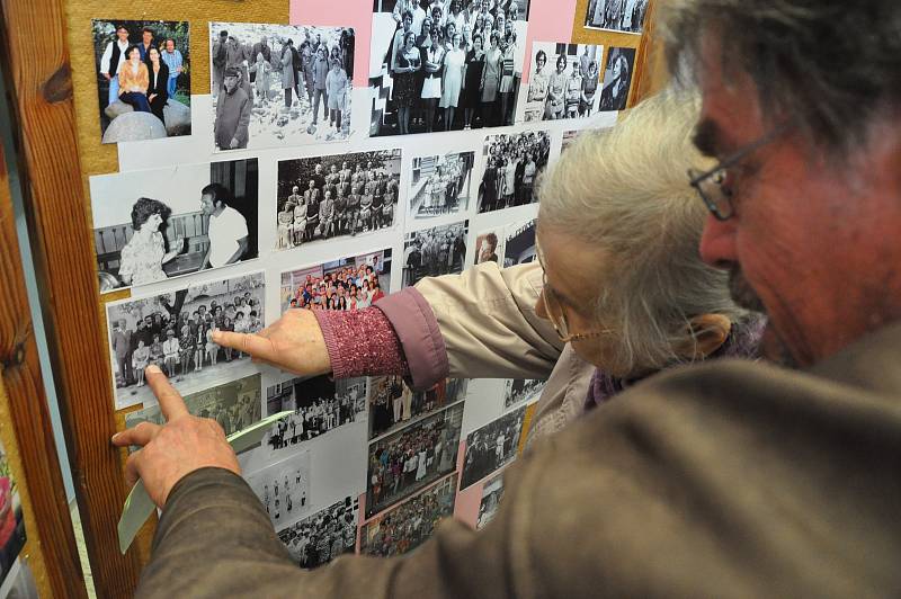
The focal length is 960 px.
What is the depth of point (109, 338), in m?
0.81
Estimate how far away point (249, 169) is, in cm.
82.6
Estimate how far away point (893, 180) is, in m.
0.52
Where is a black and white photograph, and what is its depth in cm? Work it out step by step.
Location: (174, 222)
Edge pixels: (95, 242), (257, 199)
Size in pixels = √((257 − 95)² + (242 − 199)²) = 168 px
True size ≈ 14.0 cm
Depth = focal length × true size / size in pixels = 960 × 14.0 / 168 = 80.0 cm
